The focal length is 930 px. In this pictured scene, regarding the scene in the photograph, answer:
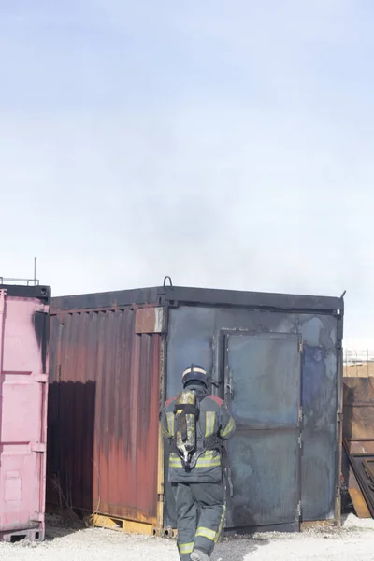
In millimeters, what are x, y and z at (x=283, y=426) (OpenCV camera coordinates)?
(1165, 1762, 11211)

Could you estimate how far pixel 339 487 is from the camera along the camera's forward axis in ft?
38.3

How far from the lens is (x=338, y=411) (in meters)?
11.7

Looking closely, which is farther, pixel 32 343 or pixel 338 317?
pixel 338 317

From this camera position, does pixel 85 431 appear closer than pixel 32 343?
No

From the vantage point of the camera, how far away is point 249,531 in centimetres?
1087

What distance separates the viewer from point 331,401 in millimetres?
11727

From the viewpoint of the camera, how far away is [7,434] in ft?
31.7

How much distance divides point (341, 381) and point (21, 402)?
4.23 meters

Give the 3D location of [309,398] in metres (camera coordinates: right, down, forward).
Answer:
(1.52, 1.47, 11.54)

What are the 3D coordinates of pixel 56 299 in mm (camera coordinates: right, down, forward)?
(-1786, 263, 12750)

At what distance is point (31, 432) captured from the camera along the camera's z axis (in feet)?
32.1

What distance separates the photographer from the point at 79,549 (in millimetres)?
9703

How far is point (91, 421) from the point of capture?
11844 mm

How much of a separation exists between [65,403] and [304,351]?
10.8 ft

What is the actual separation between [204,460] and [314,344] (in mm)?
3554

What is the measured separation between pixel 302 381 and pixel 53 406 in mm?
3472

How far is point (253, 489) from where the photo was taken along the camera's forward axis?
431 inches

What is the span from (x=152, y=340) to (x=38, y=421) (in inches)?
67.0

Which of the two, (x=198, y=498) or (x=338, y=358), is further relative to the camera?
(x=338, y=358)

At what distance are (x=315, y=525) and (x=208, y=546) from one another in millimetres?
3513
